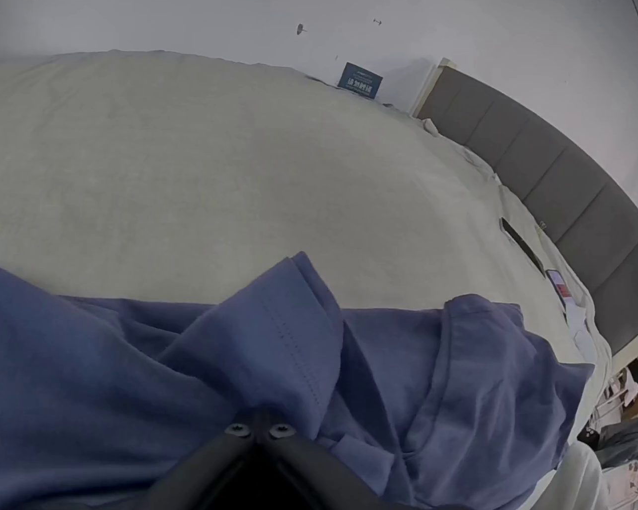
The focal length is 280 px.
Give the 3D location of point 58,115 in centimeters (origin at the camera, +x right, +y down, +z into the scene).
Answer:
(-28.0, -17.6, 20.1)

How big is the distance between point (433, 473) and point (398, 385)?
0.057m

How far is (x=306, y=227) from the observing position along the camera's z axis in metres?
0.227

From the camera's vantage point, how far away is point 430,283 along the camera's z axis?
0.835ft

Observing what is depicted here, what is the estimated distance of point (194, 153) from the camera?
234 mm

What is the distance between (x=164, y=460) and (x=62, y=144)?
10.76 inches

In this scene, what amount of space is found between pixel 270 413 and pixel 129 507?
0.217 ft

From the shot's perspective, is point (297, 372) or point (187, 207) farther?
point (187, 207)

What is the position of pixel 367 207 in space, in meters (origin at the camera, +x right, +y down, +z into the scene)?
(0.051, -0.049, 0.293)

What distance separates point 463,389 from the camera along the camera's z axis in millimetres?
146

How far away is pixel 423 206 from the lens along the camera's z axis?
368 mm

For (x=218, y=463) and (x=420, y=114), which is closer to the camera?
(x=218, y=463)

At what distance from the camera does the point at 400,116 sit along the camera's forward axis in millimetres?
930

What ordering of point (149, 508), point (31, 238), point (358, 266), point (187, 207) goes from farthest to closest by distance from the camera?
1. point (358, 266)
2. point (187, 207)
3. point (31, 238)
4. point (149, 508)

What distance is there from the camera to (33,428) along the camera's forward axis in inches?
2.17

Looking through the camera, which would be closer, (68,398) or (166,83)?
(68,398)

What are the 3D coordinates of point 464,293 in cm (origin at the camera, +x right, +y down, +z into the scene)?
(15.4, 3.6, 27.4)

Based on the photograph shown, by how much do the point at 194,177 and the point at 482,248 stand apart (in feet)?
1.279

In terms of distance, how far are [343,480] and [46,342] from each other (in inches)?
4.82

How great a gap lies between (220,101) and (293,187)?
226mm

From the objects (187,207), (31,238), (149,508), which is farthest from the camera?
(187,207)

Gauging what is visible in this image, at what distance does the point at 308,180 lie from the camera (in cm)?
28.1

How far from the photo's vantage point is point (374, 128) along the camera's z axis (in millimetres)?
565
